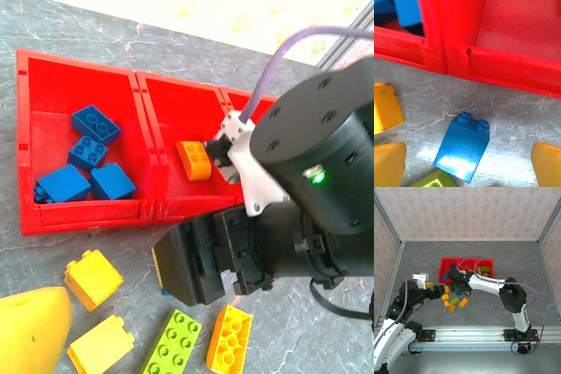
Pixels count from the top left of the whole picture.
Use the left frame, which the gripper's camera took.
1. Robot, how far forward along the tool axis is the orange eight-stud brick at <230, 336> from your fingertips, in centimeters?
roughly 14.3 centimeters
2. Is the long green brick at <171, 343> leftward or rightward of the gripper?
left
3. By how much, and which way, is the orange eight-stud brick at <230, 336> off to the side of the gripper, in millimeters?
right: 13 millimeters
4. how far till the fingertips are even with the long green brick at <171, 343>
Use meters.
roughly 0.119 meters
